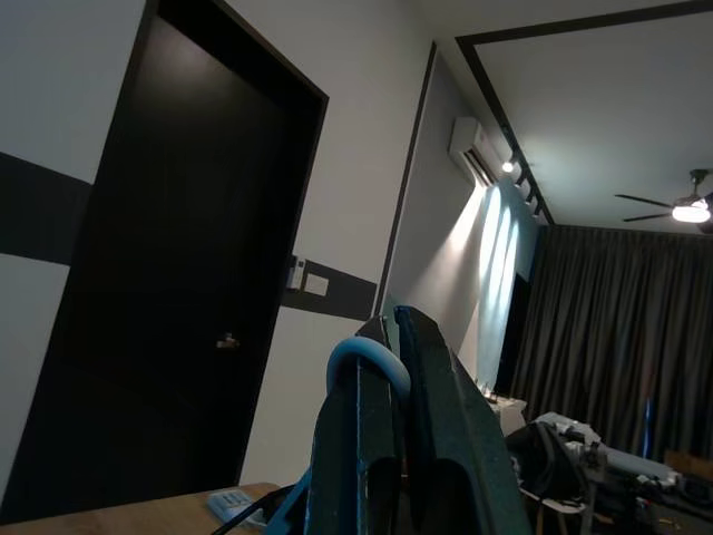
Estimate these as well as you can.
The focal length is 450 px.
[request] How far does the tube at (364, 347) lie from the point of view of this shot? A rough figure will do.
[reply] Close to 3 inches.
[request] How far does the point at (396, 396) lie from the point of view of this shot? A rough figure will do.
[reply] Close to 3 inches.
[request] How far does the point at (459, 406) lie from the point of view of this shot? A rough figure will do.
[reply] Close to 3 inches.
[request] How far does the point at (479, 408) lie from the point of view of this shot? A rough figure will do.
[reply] Close to 3 inches.
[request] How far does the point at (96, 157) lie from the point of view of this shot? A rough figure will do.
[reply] Close to 41 inches.
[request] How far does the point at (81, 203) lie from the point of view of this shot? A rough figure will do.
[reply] Close to 42 inches.
